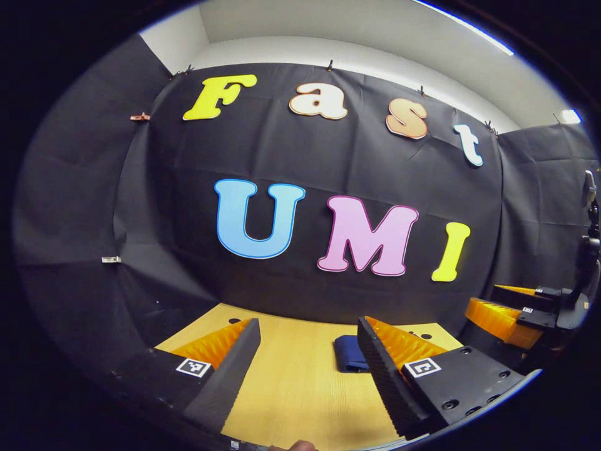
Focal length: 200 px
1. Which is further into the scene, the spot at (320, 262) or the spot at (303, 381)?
the spot at (320, 262)
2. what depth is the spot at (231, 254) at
73.1 cm
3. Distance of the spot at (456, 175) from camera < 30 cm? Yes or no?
no
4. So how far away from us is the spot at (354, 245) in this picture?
68.5 cm
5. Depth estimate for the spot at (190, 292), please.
74.6 cm
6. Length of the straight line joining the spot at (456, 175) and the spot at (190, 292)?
130.4 cm
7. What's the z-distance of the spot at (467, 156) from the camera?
62.8 cm
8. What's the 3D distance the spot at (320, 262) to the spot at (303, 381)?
47.1 cm
